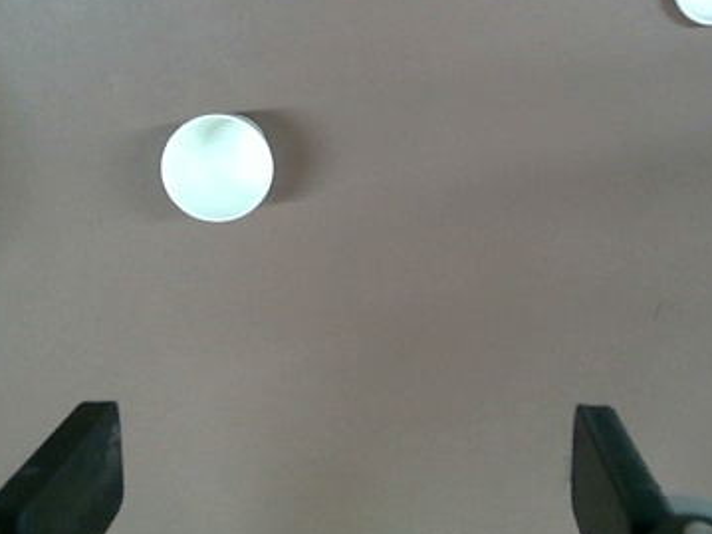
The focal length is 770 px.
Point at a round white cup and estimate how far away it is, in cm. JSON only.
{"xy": [217, 165], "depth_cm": 53.9}
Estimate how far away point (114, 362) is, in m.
0.643
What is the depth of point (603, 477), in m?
0.125
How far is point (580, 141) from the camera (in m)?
0.646
